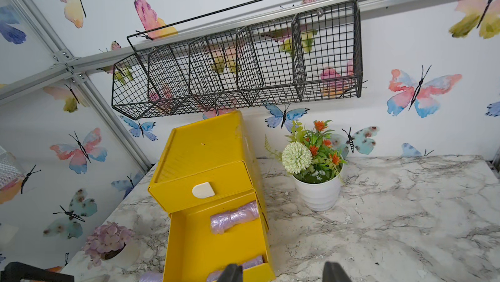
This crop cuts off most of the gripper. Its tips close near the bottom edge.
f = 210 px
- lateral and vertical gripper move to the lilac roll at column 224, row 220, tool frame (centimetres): left: 11.2; down: 21.7
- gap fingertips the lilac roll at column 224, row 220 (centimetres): 36.6
